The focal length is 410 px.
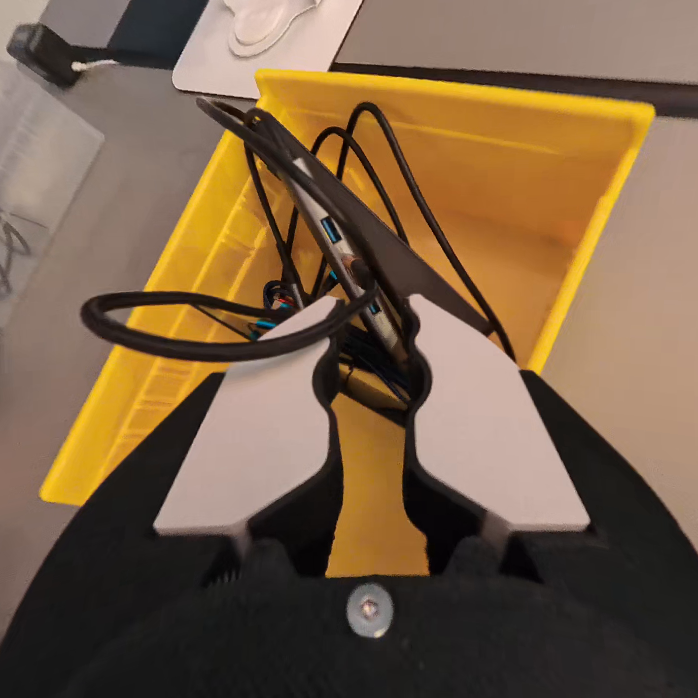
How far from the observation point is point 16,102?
0.433 meters

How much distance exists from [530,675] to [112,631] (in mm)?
51

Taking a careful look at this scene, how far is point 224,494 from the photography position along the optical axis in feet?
0.235

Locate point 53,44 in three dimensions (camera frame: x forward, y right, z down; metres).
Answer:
(0.548, -0.387, -0.407)

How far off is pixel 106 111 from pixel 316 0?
32.2 centimetres

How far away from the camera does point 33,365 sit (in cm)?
48.1

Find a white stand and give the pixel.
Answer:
(279, 12)

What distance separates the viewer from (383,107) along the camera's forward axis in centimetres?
20.4

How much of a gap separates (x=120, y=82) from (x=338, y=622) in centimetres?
67.1

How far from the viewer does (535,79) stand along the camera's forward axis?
25.9 cm

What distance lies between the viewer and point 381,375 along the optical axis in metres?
0.248

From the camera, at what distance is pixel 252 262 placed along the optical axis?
0.924ft

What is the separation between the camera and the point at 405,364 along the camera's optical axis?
0.161 meters

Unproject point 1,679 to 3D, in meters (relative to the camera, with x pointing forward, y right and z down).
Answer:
(0.053, -0.040, 0.038)

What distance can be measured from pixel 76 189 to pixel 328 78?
1.464 ft

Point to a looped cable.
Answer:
(205, 349)
